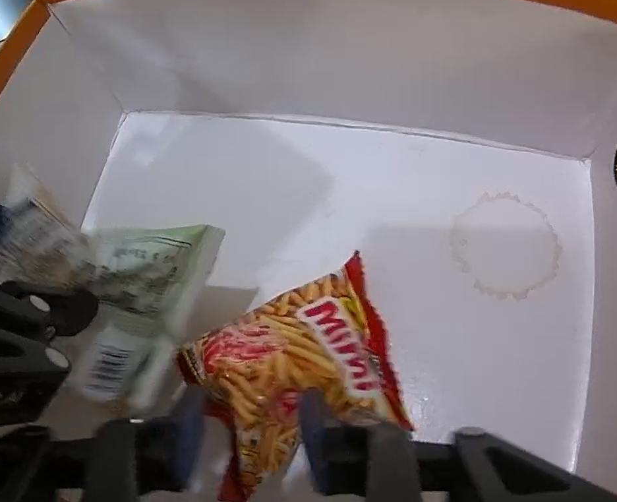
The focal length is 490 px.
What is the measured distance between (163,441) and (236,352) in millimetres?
96

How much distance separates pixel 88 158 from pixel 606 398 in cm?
30.1

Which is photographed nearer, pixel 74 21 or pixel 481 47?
pixel 481 47

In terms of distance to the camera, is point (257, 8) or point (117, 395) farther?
point (257, 8)

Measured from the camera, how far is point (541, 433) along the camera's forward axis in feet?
0.648

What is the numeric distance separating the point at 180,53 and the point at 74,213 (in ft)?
0.367

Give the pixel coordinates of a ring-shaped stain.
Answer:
[503, 246]

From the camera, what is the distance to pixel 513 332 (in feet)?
0.715

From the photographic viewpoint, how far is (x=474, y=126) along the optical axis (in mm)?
248

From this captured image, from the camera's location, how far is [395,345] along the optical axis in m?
0.224

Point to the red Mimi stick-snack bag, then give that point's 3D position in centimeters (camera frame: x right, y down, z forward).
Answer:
(293, 345), at (-0.6, 3.6, 18.8)

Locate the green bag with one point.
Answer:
(142, 285)

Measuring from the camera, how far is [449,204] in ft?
0.813

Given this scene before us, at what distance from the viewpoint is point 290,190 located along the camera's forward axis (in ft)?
0.865

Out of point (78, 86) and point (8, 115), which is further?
point (78, 86)

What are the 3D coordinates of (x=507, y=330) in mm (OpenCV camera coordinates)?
(95, 36, 219)

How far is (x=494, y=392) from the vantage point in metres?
0.209

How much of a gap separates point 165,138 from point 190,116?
2.1cm

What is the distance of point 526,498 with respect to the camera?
63mm

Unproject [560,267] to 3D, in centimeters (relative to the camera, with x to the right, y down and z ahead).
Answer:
(12.7, 0.6, 22.6)
